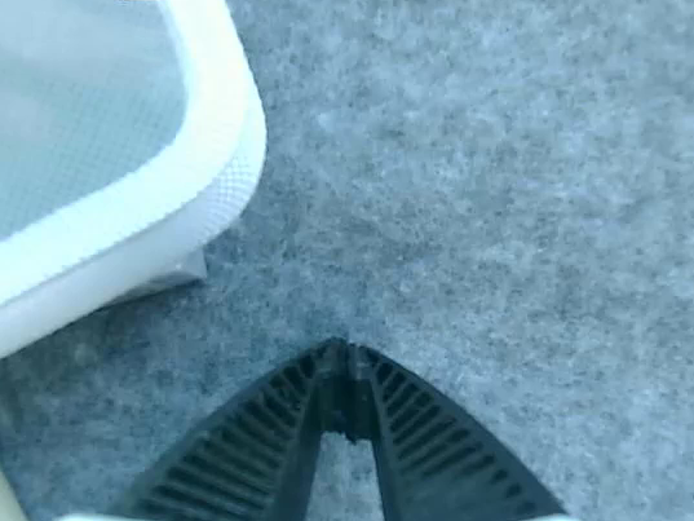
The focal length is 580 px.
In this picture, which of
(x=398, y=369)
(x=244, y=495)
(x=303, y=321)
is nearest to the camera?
(x=244, y=495)

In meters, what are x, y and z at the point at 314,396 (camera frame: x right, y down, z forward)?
(-0.006, 0.026, 0.112)

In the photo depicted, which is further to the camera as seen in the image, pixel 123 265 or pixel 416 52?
pixel 416 52

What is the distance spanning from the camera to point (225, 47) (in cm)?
10.3

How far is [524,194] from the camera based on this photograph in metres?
0.138

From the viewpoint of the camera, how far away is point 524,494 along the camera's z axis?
3.30 inches

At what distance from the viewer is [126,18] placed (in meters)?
0.155

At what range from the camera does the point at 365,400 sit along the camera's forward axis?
11.5 cm

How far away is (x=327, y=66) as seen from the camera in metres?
0.148

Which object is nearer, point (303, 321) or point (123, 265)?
point (123, 265)

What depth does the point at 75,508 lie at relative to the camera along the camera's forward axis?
0.465 feet

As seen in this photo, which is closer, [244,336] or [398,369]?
[398,369]

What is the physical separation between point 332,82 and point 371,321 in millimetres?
61

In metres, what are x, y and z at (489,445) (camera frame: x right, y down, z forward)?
(0.023, 0.030, 0.094)

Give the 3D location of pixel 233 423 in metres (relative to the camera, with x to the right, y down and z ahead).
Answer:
(-0.019, 0.028, 0.102)

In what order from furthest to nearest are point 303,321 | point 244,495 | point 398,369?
point 303,321 > point 398,369 > point 244,495

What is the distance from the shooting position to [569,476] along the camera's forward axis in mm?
130

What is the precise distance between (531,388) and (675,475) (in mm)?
36

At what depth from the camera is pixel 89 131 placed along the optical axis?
152 millimetres

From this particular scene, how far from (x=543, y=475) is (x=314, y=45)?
4.63 inches

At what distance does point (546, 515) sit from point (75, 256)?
0.083m

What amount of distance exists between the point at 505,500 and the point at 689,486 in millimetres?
71

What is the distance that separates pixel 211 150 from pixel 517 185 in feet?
0.247
